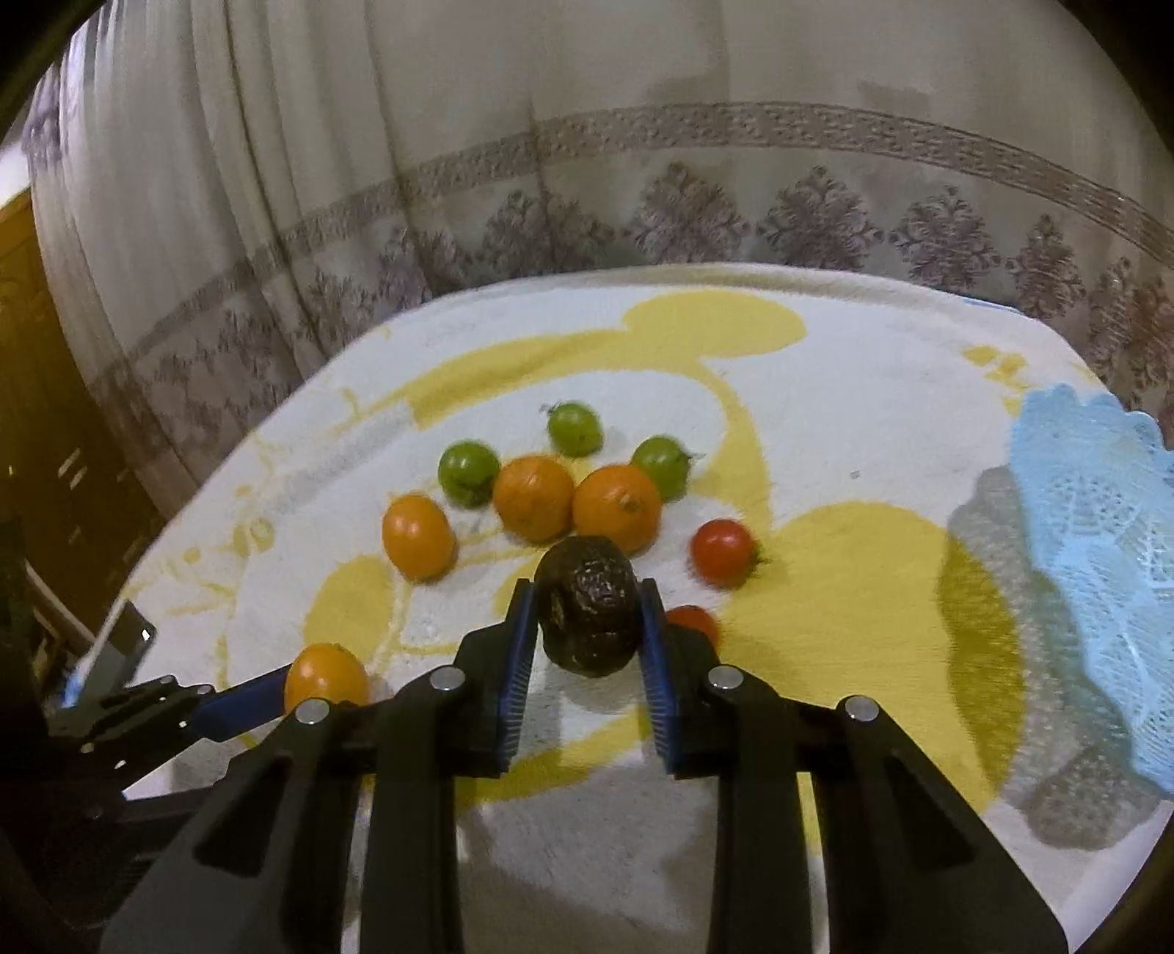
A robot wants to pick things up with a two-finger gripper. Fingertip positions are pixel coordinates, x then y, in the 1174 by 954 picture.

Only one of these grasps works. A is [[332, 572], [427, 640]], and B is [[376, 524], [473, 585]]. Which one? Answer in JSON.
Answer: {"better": "B", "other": "misses"}

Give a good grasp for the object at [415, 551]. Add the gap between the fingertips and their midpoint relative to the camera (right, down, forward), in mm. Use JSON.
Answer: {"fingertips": [[378, 579], [469, 513]], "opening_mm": 57, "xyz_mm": [-79, 32, 211]}

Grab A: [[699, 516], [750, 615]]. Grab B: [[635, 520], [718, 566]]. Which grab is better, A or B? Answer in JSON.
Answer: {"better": "A", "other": "finger_hits_object"}

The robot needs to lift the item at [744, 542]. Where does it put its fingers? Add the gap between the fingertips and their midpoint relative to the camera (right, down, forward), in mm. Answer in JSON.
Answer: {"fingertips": [[663, 557], [779, 567]], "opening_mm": 49, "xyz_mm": [57, 33, 177]}

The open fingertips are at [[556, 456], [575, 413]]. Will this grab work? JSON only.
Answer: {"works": true}

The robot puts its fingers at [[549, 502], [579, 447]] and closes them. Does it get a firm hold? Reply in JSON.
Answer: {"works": false, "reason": "misses"}

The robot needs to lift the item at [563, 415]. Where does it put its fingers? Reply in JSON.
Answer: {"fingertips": [[536, 433], [618, 430]]}

